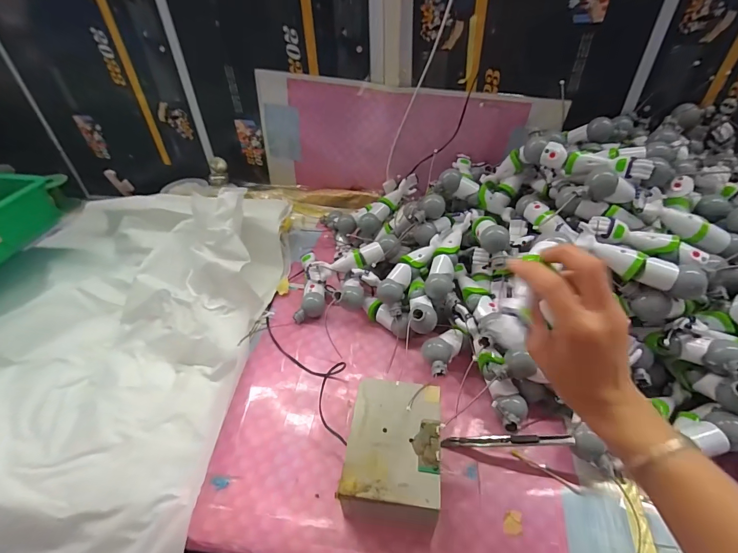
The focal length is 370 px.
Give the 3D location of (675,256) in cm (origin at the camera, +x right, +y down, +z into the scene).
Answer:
(34.7, -2.3, 41.7)

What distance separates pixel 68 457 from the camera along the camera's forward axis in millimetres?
410

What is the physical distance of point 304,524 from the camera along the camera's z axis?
1.173ft

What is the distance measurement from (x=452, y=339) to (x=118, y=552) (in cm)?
40.9

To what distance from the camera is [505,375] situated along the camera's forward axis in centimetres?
41.4

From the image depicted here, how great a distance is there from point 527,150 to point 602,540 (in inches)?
18.02

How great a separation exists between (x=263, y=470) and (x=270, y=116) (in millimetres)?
604

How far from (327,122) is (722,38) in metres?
0.599

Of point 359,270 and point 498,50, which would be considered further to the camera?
point 498,50

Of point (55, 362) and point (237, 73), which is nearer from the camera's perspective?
point (55, 362)

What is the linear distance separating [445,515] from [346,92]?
0.643m

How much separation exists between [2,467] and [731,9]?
105.6 centimetres

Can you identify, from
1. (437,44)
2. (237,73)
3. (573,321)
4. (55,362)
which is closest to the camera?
(573,321)

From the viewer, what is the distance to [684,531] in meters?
0.251

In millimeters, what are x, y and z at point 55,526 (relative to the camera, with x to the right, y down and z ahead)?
(-308, 245, 361)

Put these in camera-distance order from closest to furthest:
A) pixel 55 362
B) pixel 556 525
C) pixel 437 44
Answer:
pixel 556 525, pixel 55 362, pixel 437 44

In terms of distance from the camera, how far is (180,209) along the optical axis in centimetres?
68.2

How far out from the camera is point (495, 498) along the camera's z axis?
373 millimetres

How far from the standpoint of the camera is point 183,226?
0.596 metres

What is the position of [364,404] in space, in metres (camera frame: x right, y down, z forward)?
(-0.005, 0.138, 0.398)

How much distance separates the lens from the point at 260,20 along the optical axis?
985mm

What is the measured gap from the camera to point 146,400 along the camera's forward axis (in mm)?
456
